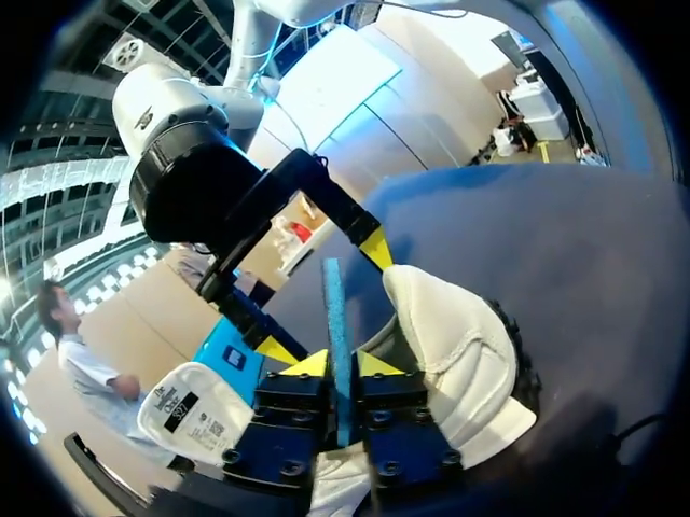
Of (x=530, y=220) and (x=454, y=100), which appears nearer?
(x=530, y=220)

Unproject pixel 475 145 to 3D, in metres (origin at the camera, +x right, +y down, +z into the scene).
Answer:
(1.446, -1.284, 1.930)

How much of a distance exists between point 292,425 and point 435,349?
2.24 inches

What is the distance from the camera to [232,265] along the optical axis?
0.513 ft

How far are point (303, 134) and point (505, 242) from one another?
1859 millimetres

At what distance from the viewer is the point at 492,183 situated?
0.918ft

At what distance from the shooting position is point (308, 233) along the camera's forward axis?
1914 mm

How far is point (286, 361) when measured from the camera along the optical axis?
0.151 meters

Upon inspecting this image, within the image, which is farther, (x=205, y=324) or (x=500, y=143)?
(x=205, y=324)

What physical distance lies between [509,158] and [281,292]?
221.0cm

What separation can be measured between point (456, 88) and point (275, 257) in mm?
2786

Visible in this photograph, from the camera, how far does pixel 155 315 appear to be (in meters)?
1.604

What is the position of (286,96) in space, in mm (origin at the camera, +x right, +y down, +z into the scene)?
(-462, -1363, 1446)

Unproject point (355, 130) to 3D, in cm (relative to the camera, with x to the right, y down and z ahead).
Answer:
(11.2, -122.2, 184.0)

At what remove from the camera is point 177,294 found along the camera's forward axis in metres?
1.993

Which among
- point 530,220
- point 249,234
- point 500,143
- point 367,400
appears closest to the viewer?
point 367,400

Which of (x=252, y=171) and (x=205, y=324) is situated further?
(x=205, y=324)

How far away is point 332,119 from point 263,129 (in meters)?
0.789

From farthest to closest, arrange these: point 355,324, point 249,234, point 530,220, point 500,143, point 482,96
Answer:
point 482,96 > point 500,143 > point 355,324 > point 530,220 > point 249,234

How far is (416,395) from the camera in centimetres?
6.8

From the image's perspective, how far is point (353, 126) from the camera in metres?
1.821

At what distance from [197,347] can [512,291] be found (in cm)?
243.3

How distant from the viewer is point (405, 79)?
1.613 meters
